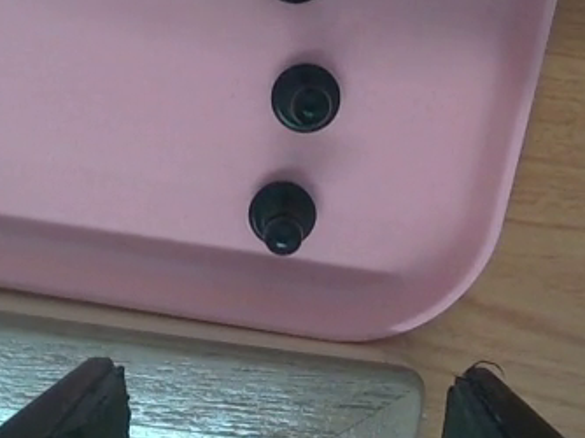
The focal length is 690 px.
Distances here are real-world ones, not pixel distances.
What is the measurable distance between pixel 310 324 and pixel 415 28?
7.3cm

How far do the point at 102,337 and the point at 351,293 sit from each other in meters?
0.059

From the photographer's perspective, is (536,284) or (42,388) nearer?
(42,388)

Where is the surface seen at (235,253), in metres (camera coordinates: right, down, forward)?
(-0.014, 0.008, 0.168)

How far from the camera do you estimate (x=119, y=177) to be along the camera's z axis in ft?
0.531

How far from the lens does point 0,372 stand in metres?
0.150

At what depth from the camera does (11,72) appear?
0.507 ft

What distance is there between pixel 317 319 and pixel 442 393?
0.044 meters

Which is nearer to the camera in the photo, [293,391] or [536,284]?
[293,391]

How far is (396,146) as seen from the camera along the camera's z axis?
0.162m

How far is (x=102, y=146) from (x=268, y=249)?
0.046 m

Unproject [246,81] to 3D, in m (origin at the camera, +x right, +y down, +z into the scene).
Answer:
(-0.011, -0.032, 0.157)

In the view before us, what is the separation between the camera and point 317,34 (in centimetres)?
15.5

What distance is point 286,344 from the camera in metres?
0.157

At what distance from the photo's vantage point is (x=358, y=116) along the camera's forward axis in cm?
16.0

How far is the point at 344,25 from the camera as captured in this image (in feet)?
0.507

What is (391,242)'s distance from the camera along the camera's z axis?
0.553 ft

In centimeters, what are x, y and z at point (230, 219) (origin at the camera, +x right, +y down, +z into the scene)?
(-1.5, 0.0, 16.6)

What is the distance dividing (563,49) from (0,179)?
0.137 m

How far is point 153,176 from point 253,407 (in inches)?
2.26
